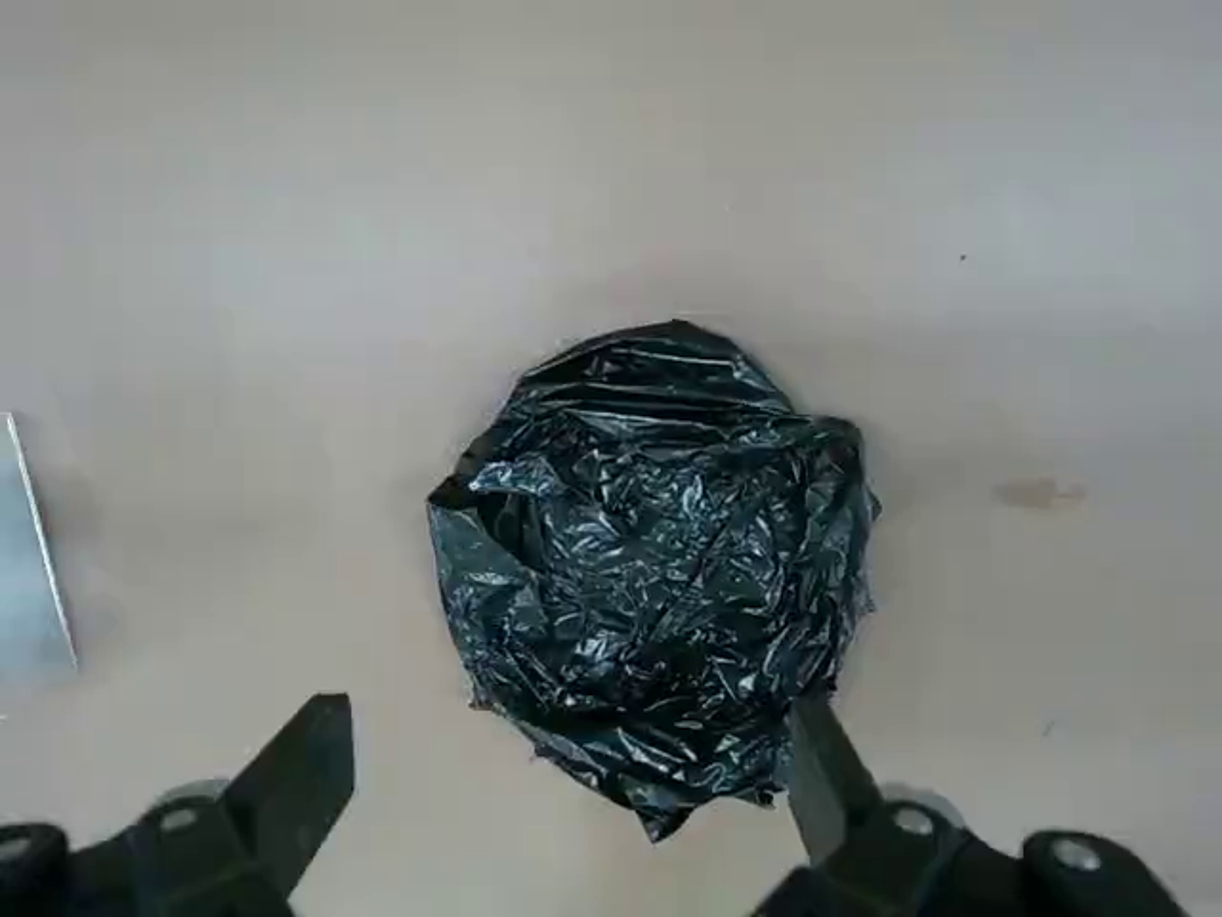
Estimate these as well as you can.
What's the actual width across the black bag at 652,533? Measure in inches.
I'd put it at 12.8 inches.

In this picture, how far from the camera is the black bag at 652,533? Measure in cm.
Its depth is about 57.3 centimeters.

